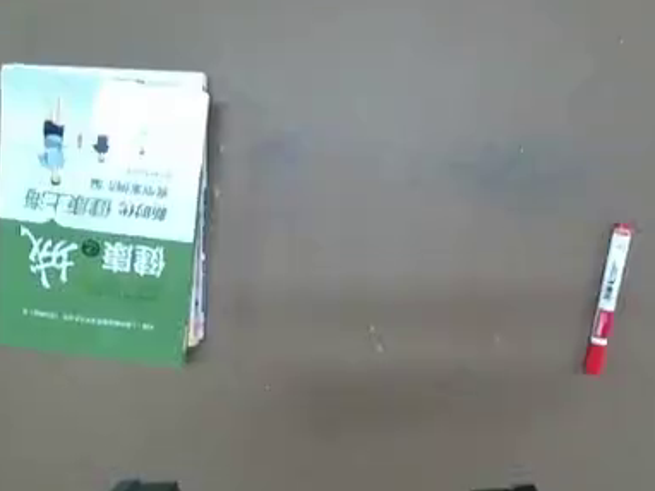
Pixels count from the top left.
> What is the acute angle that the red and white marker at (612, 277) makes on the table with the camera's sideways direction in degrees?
81 degrees
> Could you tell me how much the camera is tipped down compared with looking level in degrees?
84 degrees
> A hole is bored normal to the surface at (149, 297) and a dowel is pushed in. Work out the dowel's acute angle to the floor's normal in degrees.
3 degrees
